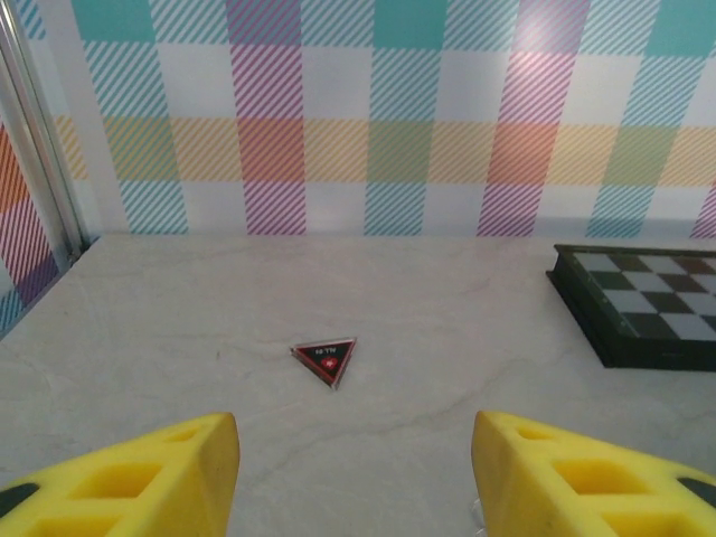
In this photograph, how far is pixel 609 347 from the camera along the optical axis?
0.43 metres

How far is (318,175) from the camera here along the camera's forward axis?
622 millimetres

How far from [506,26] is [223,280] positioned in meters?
0.47

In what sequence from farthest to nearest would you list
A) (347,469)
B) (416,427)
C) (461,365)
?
(461,365)
(416,427)
(347,469)

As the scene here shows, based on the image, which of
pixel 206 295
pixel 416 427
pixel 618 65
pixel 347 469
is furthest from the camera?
pixel 618 65

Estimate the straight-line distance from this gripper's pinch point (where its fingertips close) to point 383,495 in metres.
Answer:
0.26

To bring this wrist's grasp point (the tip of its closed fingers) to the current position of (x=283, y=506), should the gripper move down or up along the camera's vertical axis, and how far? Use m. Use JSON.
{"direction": "down", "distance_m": 0.131}

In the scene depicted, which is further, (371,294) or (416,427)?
(371,294)

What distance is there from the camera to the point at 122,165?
1.980 feet

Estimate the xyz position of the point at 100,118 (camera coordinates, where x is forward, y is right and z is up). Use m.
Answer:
(0.572, -0.331, 0.200)

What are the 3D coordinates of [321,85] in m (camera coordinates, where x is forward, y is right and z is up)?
(0.564, -0.039, 0.237)

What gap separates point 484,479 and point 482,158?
1.935ft

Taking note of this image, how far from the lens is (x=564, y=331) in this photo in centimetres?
47.7

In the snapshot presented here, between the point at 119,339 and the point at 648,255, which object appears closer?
the point at 119,339

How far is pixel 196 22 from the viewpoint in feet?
1.72

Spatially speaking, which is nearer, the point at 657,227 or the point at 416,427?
the point at 416,427

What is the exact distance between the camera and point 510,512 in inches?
2.90

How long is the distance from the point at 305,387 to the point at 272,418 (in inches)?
1.73

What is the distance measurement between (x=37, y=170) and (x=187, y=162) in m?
0.19

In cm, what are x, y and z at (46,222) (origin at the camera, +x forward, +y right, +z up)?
(60.0, -42.1, 6.6)

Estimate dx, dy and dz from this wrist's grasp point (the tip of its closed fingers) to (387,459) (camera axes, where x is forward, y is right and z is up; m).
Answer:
(0.247, 0.027, -0.112)

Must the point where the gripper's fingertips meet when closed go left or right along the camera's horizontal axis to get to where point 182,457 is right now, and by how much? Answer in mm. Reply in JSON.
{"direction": "left", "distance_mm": 28}

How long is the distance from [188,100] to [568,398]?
0.56m

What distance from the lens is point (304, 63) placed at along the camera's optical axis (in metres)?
0.55

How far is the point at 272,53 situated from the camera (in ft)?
1.78

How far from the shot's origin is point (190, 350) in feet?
1.44

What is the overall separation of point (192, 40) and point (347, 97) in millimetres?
200
